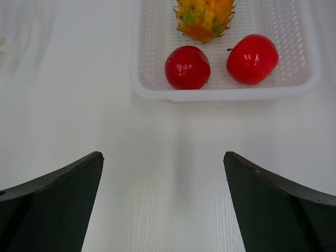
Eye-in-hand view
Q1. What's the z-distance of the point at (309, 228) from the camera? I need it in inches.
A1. 2.4 inches

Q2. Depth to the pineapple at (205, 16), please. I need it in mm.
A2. 332 millimetres

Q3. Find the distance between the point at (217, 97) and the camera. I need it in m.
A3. 0.275 metres

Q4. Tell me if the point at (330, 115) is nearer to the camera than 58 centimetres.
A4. yes

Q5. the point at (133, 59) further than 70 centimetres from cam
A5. no

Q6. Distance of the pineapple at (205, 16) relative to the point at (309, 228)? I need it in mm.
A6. 344 millimetres

